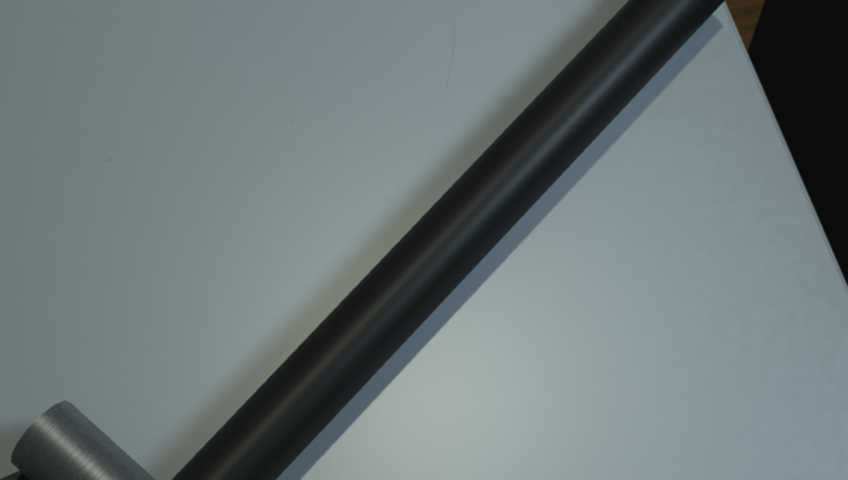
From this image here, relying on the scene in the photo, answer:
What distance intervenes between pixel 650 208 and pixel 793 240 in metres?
0.050

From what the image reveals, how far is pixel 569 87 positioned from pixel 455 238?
67mm

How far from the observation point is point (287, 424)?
708 mm

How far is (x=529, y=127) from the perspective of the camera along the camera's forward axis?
0.743 metres

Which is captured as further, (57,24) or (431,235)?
(57,24)

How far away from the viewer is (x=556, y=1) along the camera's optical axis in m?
0.789

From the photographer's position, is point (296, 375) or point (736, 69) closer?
point (296, 375)

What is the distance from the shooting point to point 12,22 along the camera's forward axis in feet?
2.575

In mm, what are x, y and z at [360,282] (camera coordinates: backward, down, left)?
(-730, 14, 21)

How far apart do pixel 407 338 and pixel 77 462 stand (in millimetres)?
114

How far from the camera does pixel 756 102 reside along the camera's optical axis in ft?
2.547

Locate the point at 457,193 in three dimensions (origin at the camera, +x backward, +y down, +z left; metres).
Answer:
(-0.736, -0.015, -0.011)

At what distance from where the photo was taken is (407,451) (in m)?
0.732

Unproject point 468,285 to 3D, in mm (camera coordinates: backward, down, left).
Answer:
(-752, 15, -15)

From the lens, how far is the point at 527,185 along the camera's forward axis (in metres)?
0.739

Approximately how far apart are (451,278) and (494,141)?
5.1cm

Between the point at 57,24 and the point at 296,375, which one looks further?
the point at 57,24

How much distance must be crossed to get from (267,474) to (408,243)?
89 mm

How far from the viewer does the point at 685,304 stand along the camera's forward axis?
0.751 metres

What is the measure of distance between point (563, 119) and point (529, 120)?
11 millimetres

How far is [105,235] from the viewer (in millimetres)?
758
